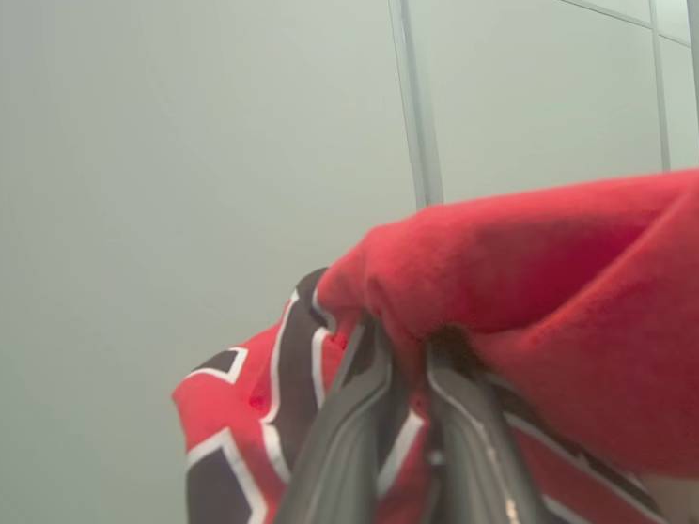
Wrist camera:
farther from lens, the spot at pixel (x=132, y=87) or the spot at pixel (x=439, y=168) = spot at pixel (x=439, y=168)
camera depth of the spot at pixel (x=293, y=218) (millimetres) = 697
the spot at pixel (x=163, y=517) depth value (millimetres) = 623
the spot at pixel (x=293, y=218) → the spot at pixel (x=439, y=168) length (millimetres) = 294
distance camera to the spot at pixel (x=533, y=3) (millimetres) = 913
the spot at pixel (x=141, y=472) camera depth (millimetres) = 609
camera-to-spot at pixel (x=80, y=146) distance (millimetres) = 555
